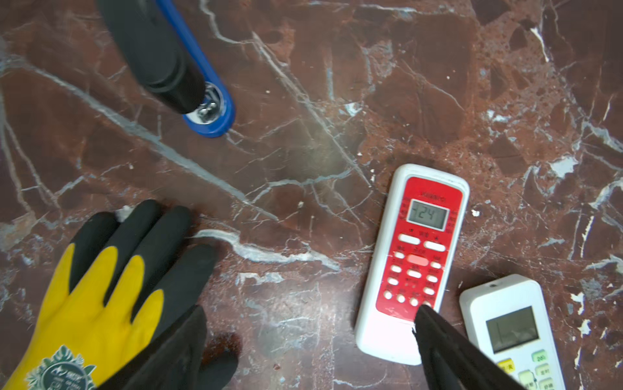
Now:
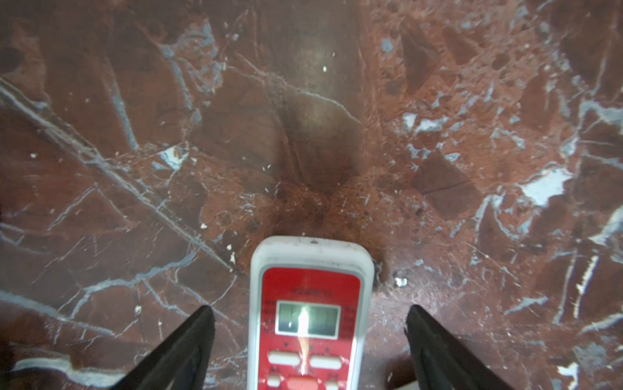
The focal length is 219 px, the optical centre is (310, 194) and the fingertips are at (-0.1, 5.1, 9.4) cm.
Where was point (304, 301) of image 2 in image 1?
[427, 202]
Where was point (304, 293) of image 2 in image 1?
[429, 197]
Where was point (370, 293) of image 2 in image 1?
[465, 207]
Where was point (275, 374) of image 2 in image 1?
[401, 251]
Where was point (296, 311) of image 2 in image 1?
[421, 208]
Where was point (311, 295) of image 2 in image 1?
[432, 198]
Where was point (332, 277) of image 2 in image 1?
[447, 189]
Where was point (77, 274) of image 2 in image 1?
[267, 172]
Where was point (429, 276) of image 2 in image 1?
[493, 212]
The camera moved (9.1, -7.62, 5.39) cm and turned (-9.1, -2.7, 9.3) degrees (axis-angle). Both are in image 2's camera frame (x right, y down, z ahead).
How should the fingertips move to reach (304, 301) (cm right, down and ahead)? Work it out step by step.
In image 1: (427, 202)
Lens distortion: small
Without the rotation = (427, 202) rotated by (9.1, 2.7, -9.3) degrees = (439, 146)
Parallax in y = 146 − 301 = -155 px
Pixels from centre = 146 − 194 = -48 px
Depth = (focal length × move down − pixels from centre × move ahead) / parallax = (219 × (-7.62) − (-48) × 5.39) / (-155) = (-1668.78 − (-258.72)) / (-155) = -1410.06 / (-155) = 9.1 cm
Right of the camera ≈ -0.2 cm
Down from the camera ≈ 4.2 cm
From the fingertips = (right, down, depth) − fingertips = (-0.2, 4.2, 9.1) − (-0.1, 5.1, 9.4) = (-0.1, -0.9, -0.3) cm
Would the fingertips close on that exact spot? yes
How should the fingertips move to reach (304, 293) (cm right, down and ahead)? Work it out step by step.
In image 1: (429, 197)
Lens distortion: small
Without the rotation = (429, 197) rotated by (9.1, 2.7, -9.3) degrees = (441, 141)
Parallax in y = 141 − 293 = -152 px
Pixels from centre = 141 − 194 = -53 px
Depth = (focal length × move down − pixels from centre × move ahead) / parallax = (219 × (-7.62) − (-53) × 5.39) / (-152) = (-1668.78 − (-285.67)) / (-152) = -1383.11 / (-152) = 9.1 cm
Right of the camera ≈ -0.2 cm
Down from the camera ≈ 3.9 cm
From the fingertips = (right, down, depth) − fingertips = (-0.2, 3.9, 9.1) − (-0.1, 5.1, 9.4) = (-0.1, -1.2, -0.3) cm
Would the fingertips close on that exact spot? maybe
